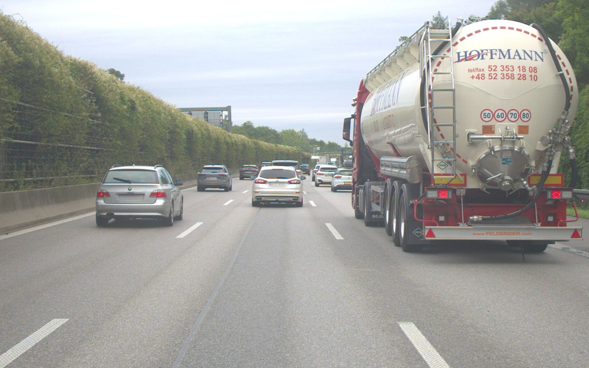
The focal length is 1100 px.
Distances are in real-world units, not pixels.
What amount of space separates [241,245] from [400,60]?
5.10 meters

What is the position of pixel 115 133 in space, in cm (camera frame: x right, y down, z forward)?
(-698, -197, 4270)

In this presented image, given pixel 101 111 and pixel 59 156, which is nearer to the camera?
pixel 59 156

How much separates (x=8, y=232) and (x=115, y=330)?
1426cm

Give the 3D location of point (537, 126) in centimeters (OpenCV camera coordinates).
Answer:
(342, -80, 1543)

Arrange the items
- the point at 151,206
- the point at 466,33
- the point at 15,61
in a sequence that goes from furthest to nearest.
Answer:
the point at 15,61, the point at 151,206, the point at 466,33

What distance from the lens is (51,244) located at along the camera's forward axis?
1983 centimetres

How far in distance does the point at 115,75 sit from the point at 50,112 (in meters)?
10.7

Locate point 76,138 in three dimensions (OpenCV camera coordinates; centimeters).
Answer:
(-696, -144, 3489)

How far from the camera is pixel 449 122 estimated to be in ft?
51.2

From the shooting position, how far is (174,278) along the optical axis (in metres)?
14.4

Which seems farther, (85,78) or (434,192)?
(85,78)

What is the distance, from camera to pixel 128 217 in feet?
79.6

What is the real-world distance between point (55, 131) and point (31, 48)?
3910mm

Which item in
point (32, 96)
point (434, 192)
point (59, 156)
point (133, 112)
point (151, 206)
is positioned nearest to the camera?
point (434, 192)

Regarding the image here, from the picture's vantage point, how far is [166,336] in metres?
9.64

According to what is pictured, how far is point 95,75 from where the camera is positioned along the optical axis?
39.2m

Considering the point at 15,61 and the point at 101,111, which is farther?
the point at 101,111

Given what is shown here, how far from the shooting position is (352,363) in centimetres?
839

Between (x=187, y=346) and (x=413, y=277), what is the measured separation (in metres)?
6.23

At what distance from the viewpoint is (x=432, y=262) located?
1708 centimetres

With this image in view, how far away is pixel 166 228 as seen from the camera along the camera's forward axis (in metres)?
24.8

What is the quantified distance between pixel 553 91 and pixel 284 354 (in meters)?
8.11
